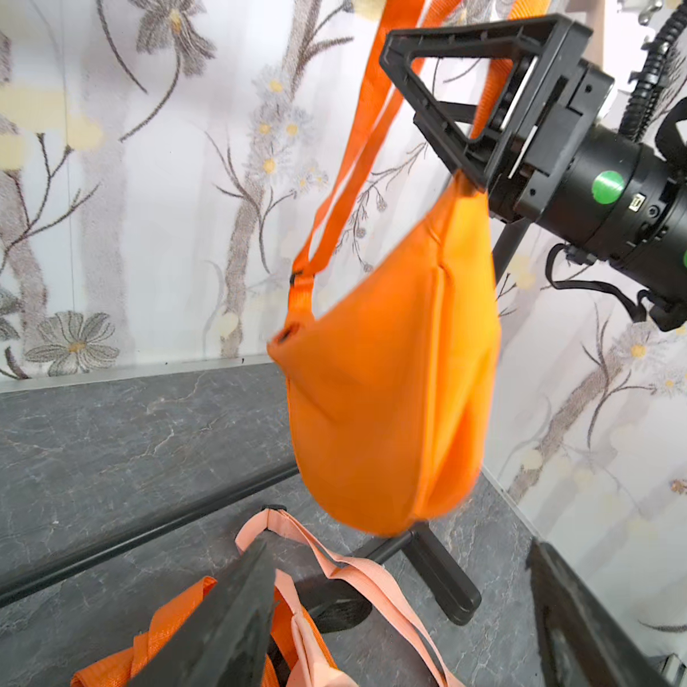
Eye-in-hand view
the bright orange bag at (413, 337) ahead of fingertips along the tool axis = 3.3 inches
